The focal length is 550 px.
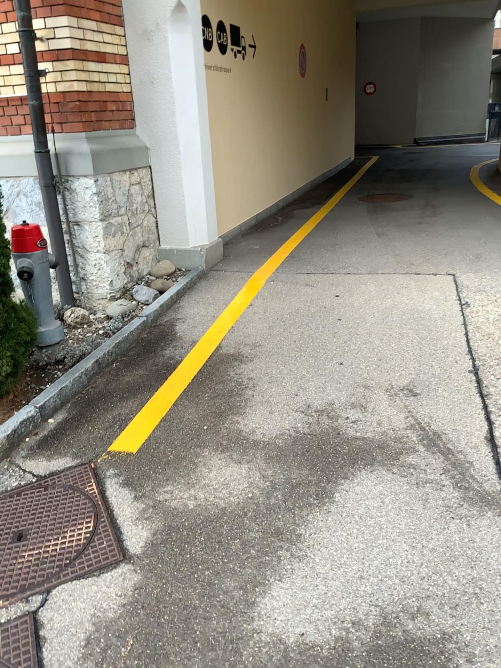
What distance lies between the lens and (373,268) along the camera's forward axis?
4.89m

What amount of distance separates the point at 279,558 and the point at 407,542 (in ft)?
1.53

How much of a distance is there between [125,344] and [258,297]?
1.20 meters

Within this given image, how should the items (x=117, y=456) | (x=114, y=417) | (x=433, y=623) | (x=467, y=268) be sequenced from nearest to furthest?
(x=433, y=623), (x=117, y=456), (x=114, y=417), (x=467, y=268)

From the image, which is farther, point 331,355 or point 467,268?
point 467,268

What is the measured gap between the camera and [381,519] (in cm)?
212

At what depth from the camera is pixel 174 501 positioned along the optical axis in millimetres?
2330

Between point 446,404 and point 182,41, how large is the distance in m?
3.60

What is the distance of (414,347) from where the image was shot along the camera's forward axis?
3461mm

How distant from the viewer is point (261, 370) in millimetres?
3352

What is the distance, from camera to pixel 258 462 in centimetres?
254

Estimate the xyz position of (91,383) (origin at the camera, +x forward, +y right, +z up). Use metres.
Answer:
(3.34, -0.95, -0.34)

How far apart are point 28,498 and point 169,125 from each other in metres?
3.42

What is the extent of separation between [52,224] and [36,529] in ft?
8.81

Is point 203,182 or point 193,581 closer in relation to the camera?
point 193,581

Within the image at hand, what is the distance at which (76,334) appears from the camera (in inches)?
156

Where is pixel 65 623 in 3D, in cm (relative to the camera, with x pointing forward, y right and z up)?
(182, -61, -98)

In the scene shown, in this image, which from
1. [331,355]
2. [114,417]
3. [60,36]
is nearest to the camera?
[114,417]

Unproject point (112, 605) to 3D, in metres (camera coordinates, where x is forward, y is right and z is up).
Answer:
(1.87, -0.46, -0.94)

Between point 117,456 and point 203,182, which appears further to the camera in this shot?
point 203,182

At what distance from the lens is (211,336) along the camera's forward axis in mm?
3854

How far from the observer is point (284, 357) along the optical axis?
348cm

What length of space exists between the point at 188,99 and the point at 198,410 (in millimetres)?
2938
